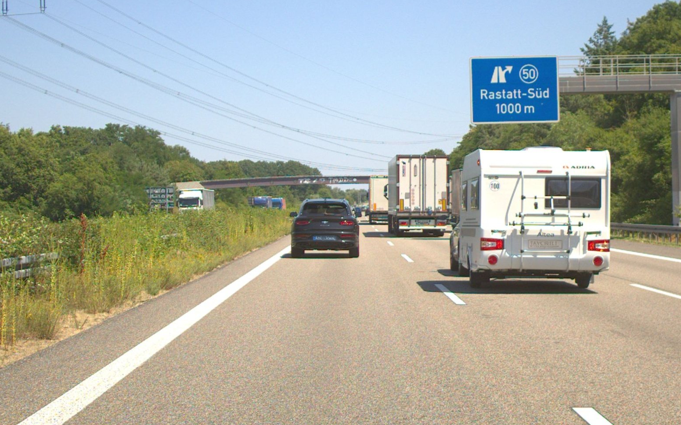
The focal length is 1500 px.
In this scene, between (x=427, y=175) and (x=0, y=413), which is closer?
(x=0, y=413)

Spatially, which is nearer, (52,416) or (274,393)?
(52,416)

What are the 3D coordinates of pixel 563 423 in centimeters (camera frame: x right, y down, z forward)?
(154, 145, 1038)

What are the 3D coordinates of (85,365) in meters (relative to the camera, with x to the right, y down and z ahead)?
(-2.37, 1.42, 14.03)

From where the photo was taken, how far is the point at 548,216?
24.4 meters

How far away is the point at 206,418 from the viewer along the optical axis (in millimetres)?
10620

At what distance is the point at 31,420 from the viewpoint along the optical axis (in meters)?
10.5

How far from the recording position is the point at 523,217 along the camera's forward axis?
966 inches

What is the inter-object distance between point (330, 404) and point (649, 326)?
8377 mm

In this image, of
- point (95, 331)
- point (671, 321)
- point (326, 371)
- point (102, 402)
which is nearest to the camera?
point (102, 402)

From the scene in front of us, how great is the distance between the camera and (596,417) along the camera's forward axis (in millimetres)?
10718

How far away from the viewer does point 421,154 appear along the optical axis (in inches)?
2847

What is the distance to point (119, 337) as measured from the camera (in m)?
17.0

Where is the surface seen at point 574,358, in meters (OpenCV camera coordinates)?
(2.32, 1.44, 14.92)

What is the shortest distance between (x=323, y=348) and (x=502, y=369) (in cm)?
253

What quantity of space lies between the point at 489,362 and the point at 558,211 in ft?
34.5

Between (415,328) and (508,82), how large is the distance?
50.2m

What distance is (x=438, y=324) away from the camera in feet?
62.0

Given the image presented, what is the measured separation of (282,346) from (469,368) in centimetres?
277

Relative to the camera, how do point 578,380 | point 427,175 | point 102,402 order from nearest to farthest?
point 102,402, point 578,380, point 427,175

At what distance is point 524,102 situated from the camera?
6782cm

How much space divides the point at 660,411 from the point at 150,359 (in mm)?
5482

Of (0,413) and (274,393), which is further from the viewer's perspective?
(274,393)
